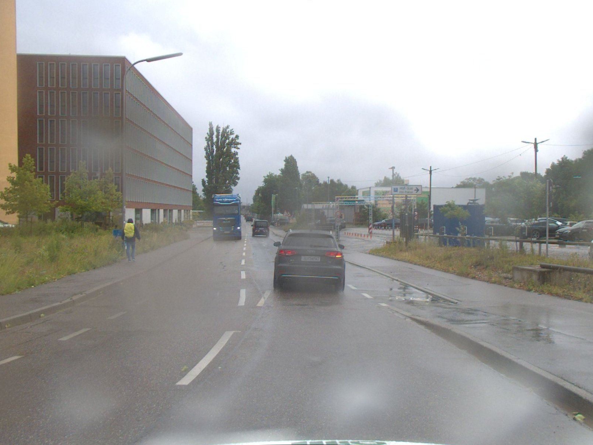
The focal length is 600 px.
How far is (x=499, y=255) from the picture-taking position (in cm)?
1952

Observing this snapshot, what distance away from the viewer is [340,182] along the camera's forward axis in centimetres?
3093

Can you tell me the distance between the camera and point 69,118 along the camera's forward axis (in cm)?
7630

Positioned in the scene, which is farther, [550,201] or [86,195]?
[86,195]

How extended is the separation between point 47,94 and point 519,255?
232 ft

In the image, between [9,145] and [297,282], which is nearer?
[297,282]

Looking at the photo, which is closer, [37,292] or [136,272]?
[37,292]

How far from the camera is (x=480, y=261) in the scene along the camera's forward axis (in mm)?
20075

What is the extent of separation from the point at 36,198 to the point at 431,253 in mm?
27057

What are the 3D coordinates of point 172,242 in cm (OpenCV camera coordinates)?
(-935, 145, 4516)

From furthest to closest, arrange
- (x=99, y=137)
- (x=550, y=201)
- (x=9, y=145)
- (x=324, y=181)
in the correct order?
(x=99, y=137) > (x=9, y=145) > (x=324, y=181) > (x=550, y=201)

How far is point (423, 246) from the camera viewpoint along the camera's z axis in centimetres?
2897

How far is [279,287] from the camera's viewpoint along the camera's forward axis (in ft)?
45.1

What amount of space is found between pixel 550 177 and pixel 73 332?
15.9 metres

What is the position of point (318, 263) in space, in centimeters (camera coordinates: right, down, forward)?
(51, 89, 1378)

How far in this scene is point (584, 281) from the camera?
13.2 m

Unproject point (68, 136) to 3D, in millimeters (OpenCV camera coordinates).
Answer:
(-28916, -10365, 76405)

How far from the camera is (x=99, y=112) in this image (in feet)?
250

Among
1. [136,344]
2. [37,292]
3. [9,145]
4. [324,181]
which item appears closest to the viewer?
[136,344]

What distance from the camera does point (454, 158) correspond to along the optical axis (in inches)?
1193

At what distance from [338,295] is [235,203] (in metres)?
40.9

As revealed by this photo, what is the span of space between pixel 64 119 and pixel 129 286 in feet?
219

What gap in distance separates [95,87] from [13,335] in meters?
73.9
